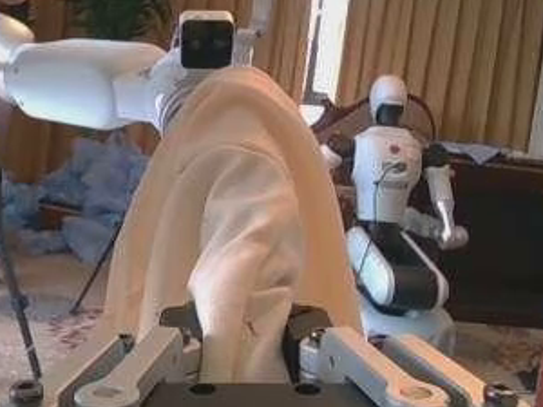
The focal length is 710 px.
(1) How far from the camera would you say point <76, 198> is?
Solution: 152.1 in.
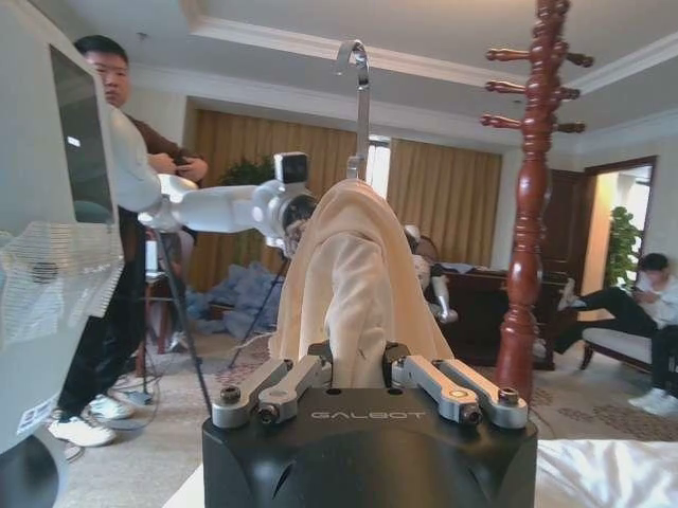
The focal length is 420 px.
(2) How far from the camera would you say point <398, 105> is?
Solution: 183.8 in.
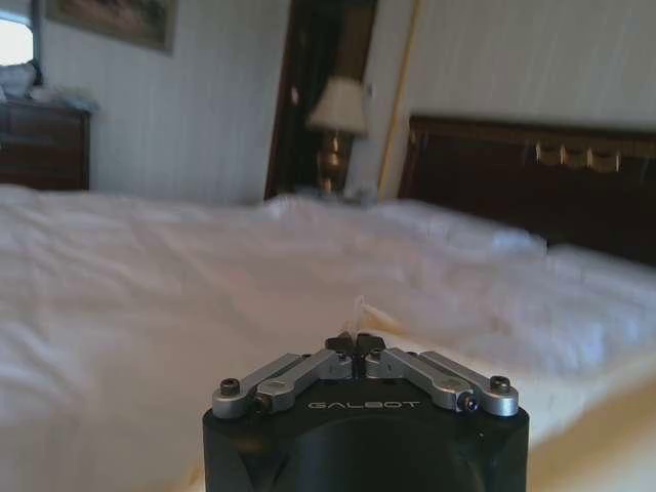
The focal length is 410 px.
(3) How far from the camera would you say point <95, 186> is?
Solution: 122.5 in.
